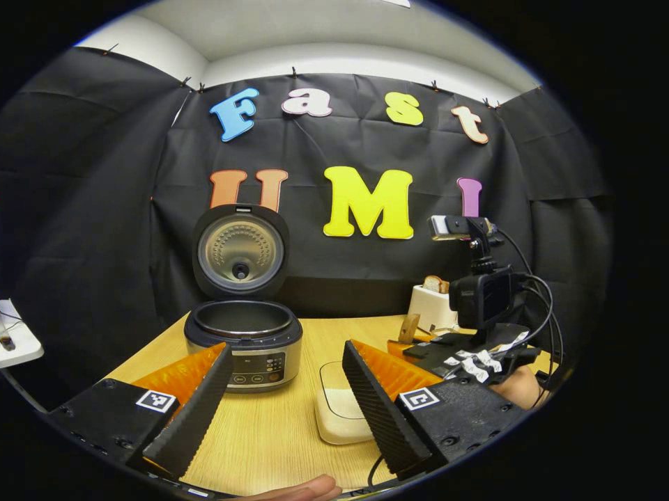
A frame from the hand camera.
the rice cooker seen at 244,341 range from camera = 11.2 inches.
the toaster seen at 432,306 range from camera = 25.9 inches.
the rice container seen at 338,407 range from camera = 10.9 inches.
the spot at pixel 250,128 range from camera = 30.0 inches.
